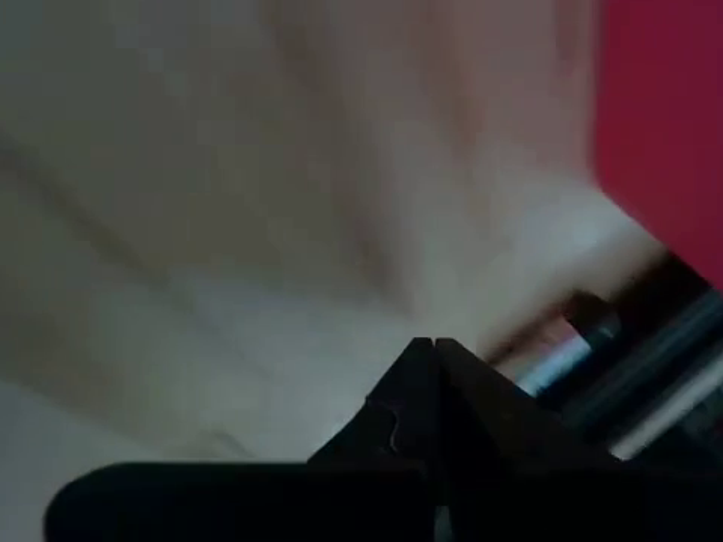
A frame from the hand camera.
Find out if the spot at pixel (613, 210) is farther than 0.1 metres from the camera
Yes.
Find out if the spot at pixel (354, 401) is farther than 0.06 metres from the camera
Yes.
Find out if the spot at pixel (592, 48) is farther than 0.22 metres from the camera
No.
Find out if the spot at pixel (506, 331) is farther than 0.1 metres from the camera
Yes.
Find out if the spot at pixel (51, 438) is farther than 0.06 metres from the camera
Yes.
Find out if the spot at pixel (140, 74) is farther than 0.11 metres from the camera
No.
